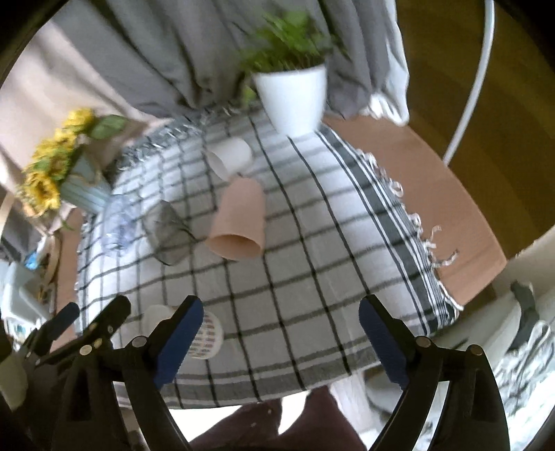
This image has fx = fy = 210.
Q: distance between the white ribbed cup at pixel x=208, y=335 and the point at x=163, y=222? A rough figure will do. Say it as you would aloud. Answer: One hundred eighty-three millimetres
I want to know how far the pink cup at pixel x=239, y=222 is from the point at x=141, y=211. A rough figure will do. Say it as you would aloud. Answer: Two hundred ninety millimetres
Okay, the point at x=121, y=190 versus the point at x=213, y=320: which one's closer to the camera? Answer: The point at x=213, y=320
